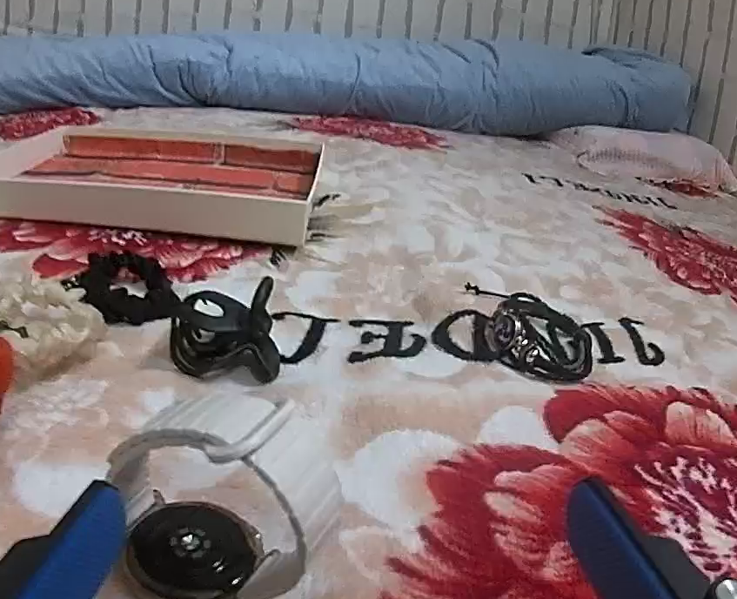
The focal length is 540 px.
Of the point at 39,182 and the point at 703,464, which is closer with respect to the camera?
the point at 703,464

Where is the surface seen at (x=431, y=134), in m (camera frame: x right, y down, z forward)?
(0.112, -0.291, 0.914)

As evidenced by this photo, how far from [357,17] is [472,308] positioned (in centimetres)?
121.9

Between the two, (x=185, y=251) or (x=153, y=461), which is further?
(x=185, y=251)

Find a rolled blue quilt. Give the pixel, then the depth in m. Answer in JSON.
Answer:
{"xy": [255, 79], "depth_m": 0.920}

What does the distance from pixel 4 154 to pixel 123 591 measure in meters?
0.50

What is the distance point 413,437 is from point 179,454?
0.301 ft

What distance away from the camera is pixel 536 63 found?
98.8 centimetres

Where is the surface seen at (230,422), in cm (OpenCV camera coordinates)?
(-3.1, 2.8, 11.5)

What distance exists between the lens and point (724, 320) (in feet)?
1.22

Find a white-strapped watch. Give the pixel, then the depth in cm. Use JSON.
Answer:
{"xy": [220, 519], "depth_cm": 15.3}

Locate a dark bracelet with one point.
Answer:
[542, 349]

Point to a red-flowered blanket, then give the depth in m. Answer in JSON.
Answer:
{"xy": [646, 501], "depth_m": 0.174}

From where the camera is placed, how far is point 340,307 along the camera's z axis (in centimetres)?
31.7

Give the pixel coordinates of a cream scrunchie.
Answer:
(42, 323)

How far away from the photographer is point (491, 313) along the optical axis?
0.33 meters

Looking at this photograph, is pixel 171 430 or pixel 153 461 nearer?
pixel 171 430

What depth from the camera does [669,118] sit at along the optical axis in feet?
3.24

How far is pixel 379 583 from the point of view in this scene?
14.1cm

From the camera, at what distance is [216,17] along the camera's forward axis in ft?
4.02

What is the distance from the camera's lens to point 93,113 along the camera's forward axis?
850mm

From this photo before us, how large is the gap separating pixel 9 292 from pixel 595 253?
0.45 meters
